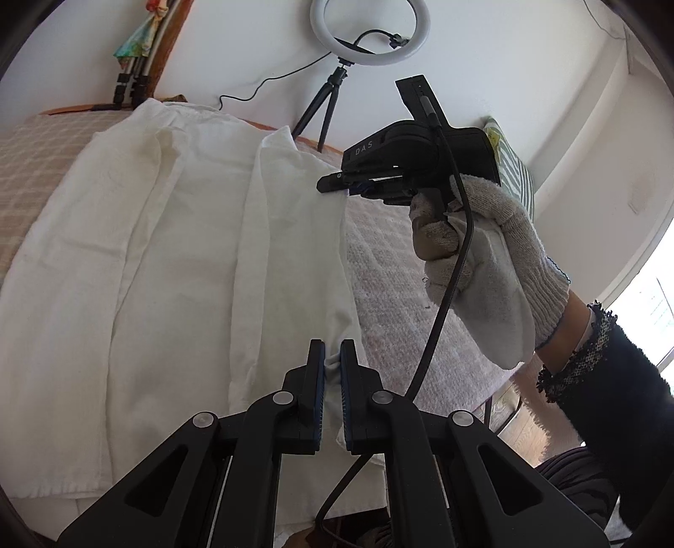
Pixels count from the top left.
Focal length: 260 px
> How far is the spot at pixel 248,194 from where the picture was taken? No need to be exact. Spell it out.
Twenty-five centimetres.
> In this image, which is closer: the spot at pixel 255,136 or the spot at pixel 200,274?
The spot at pixel 200,274.
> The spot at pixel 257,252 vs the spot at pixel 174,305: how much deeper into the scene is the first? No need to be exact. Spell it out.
Six centimetres.
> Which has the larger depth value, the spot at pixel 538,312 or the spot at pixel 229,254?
The spot at pixel 229,254.
